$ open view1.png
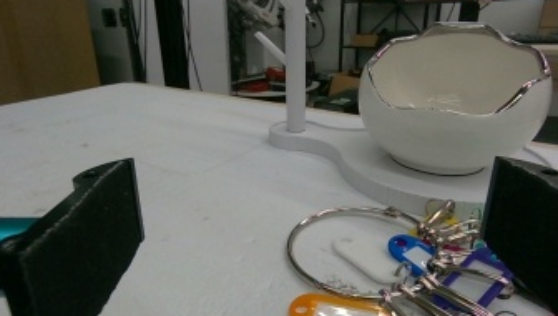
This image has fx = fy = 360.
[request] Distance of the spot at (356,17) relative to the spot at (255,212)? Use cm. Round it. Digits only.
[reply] 307
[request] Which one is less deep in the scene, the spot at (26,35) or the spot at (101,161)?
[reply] spot at (101,161)
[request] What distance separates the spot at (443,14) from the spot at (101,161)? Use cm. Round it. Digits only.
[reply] 266
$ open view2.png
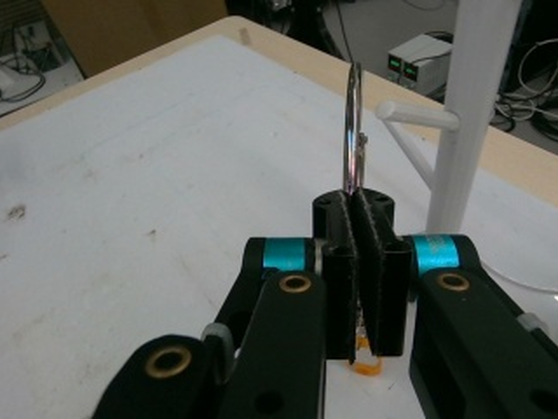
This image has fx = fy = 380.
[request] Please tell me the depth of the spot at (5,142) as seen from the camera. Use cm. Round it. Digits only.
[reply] 47
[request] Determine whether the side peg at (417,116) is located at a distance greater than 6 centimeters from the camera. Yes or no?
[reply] yes
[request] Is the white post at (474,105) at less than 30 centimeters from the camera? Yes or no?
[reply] yes
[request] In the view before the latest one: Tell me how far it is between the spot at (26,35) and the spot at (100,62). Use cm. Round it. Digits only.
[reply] 48
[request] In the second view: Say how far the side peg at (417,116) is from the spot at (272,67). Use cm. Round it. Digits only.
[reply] 39
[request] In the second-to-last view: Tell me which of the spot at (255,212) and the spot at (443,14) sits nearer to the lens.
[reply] spot at (255,212)
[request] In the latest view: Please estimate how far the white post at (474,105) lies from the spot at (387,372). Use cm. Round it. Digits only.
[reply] 16
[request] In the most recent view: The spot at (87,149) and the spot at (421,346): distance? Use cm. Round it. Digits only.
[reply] 44
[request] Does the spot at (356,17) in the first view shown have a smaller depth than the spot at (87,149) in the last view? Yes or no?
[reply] no
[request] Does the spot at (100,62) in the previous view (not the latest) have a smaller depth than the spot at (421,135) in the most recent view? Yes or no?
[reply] no
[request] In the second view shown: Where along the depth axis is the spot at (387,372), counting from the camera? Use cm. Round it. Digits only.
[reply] 22
